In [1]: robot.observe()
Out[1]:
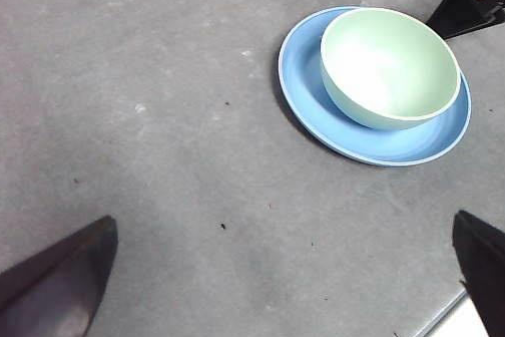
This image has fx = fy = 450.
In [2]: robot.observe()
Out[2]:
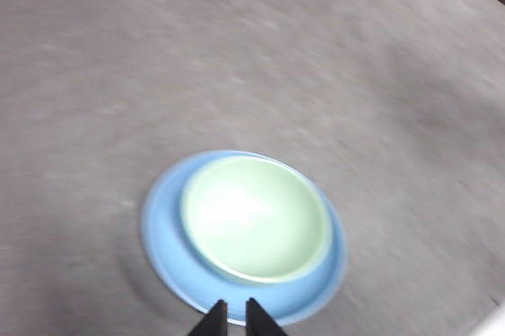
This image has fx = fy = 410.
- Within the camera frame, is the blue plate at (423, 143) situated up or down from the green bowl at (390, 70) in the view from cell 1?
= down
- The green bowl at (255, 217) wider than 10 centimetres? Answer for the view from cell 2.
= Yes.
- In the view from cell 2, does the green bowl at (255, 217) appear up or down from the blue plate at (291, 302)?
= up
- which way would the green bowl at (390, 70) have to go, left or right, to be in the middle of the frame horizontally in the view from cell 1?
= left
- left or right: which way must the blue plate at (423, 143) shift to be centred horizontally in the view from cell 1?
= left
